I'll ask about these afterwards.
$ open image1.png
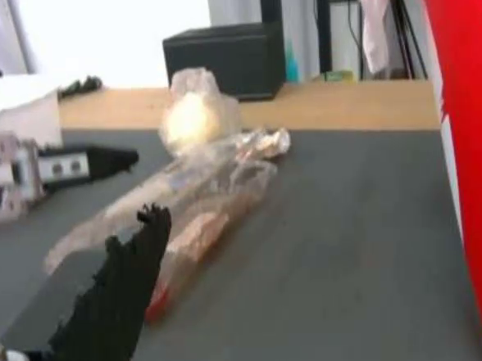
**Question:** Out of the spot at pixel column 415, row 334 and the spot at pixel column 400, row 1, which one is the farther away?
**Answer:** The spot at pixel column 400, row 1.

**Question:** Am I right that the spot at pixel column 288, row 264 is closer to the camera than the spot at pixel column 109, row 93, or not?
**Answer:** Yes.

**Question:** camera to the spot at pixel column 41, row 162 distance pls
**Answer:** 26.2 cm.

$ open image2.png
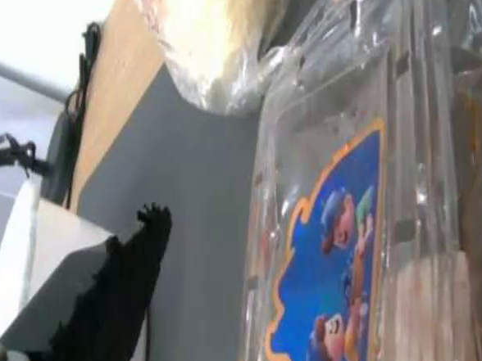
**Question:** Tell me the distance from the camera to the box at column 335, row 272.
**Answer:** 11.9 cm.

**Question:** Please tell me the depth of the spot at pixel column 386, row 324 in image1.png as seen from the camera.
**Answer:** 26.5 cm.

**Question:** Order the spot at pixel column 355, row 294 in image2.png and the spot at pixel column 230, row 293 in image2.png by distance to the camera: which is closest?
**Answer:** The spot at pixel column 355, row 294 in image2.png.

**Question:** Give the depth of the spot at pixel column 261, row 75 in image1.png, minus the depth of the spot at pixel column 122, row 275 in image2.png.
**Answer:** 63.1 cm.

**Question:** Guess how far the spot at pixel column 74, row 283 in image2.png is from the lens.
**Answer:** 9.3 cm.

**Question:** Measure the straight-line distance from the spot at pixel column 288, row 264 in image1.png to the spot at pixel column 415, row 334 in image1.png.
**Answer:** 11.8 cm.

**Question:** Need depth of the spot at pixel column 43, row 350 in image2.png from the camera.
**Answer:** 7.7 cm.

